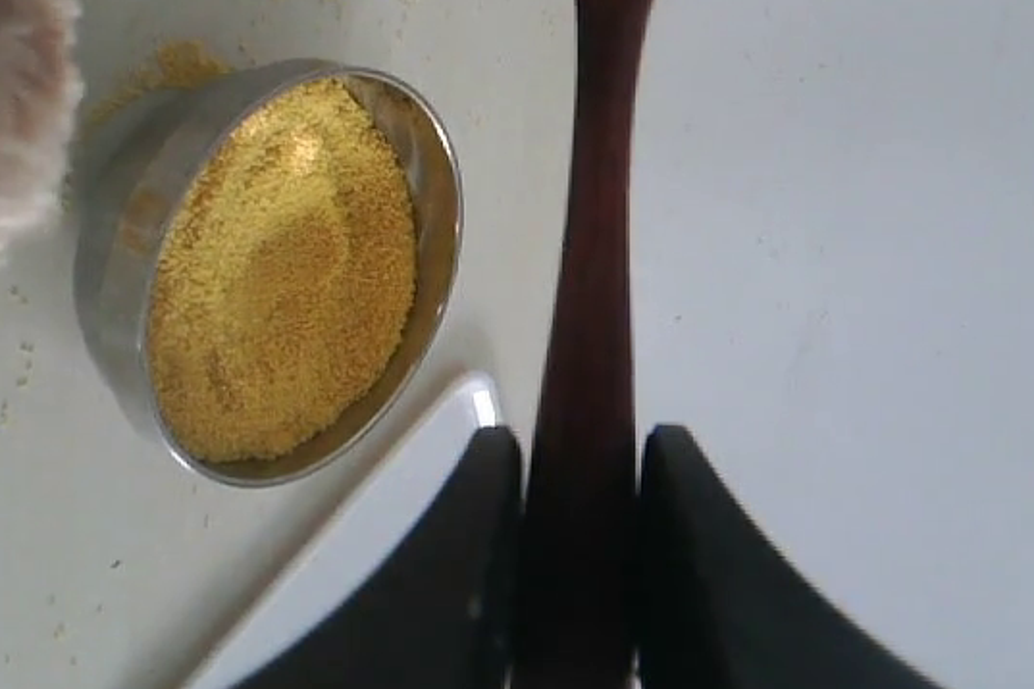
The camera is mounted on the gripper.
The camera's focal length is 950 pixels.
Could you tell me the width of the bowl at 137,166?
13.8 cm.
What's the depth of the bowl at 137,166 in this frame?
26.7 cm.
